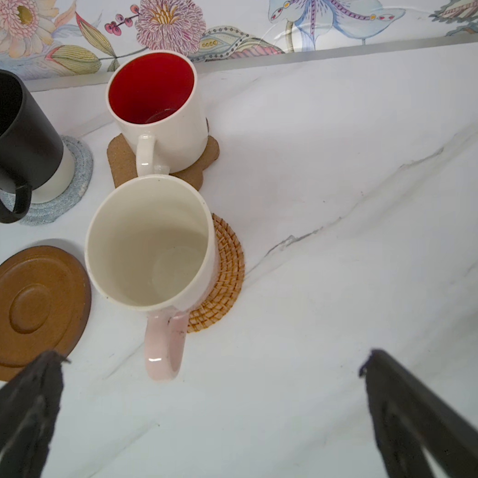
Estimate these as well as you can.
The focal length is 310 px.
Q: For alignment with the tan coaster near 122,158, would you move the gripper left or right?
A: left
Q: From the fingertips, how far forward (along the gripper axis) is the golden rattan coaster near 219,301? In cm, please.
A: 13.8
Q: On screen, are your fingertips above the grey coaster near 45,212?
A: no
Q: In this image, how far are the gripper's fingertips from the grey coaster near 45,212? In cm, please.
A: 29.2
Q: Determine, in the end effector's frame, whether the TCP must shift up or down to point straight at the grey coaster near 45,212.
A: down
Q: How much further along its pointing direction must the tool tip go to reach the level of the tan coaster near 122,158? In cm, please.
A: 26.0
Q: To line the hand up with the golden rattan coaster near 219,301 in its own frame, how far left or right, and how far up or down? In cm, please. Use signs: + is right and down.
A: (0.5, 10.7)
